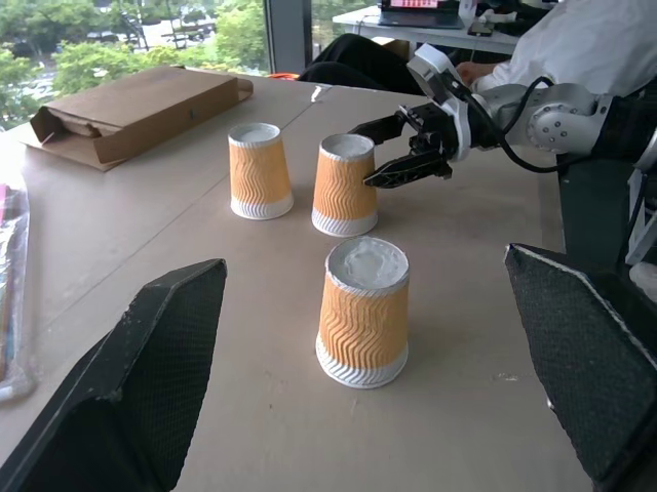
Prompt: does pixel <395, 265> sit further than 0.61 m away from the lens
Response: no

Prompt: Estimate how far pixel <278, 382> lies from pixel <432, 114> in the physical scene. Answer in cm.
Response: 27.5 cm

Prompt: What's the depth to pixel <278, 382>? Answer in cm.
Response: 28.4 cm

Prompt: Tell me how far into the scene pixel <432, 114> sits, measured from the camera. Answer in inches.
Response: 14.9 in

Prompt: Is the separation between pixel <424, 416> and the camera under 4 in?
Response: no

